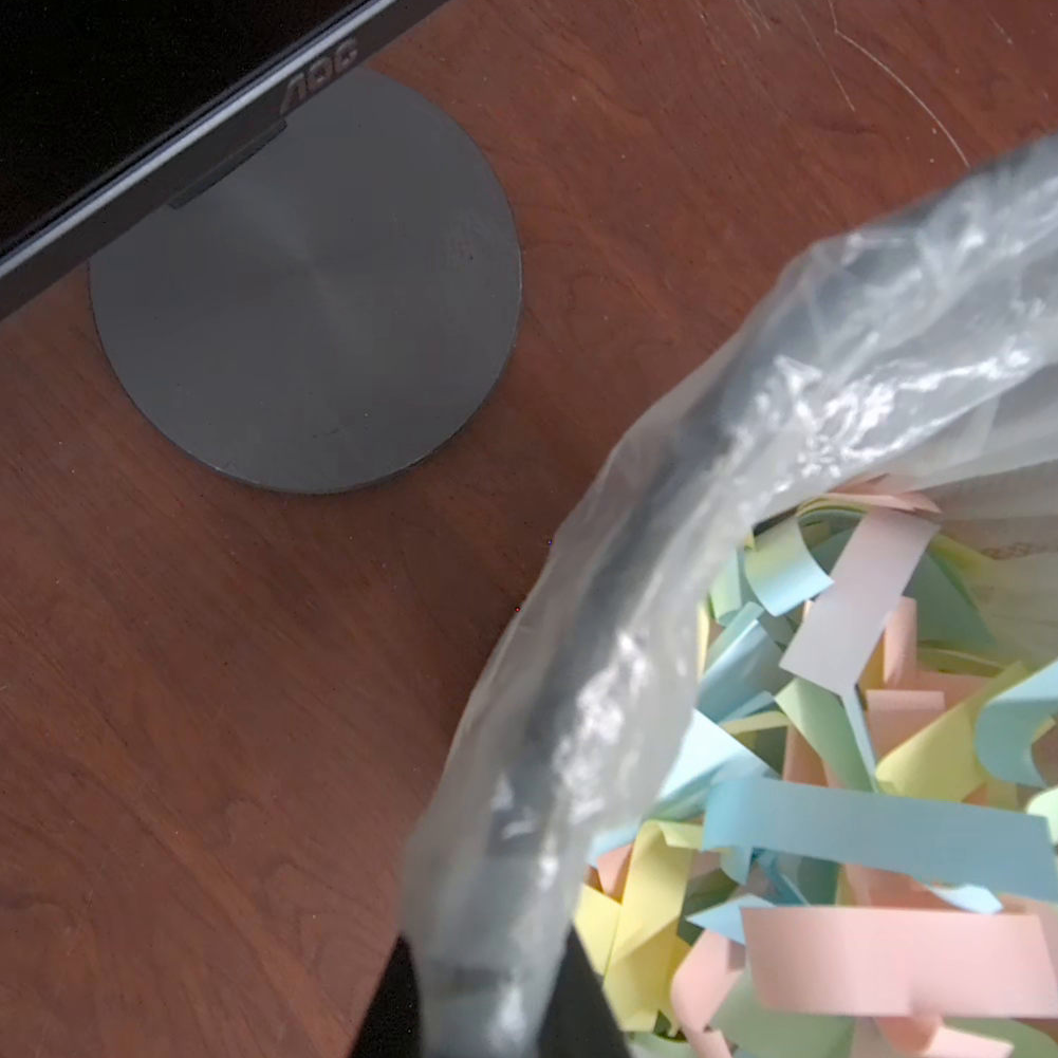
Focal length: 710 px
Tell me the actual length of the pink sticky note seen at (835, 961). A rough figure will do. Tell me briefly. Roughly 66 mm at its longest.
